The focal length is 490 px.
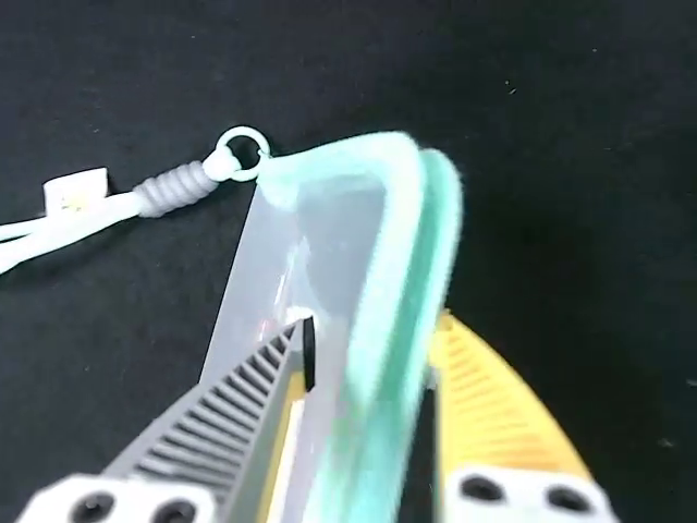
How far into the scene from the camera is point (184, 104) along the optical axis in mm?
234

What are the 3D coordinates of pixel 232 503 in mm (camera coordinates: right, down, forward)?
(-16, 38, 75)

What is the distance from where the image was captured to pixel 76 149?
0.24m

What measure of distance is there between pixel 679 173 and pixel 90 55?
275mm

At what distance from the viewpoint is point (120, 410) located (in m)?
0.23

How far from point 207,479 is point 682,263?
220 millimetres

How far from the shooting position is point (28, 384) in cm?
23.5

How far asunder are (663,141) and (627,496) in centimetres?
15.5

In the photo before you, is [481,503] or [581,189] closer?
[481,503]

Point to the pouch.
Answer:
(328, 251)

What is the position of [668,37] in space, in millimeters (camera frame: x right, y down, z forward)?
(147, -97, 219)

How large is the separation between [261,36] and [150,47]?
53 mm

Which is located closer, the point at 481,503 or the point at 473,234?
the point at 481,503

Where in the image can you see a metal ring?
(241, 150)

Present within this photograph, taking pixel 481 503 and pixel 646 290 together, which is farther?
pixel 646 290

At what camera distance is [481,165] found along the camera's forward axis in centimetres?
22.3

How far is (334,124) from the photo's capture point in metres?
0.23

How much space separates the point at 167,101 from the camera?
0.770 ft

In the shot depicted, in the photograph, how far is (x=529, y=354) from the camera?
217mm
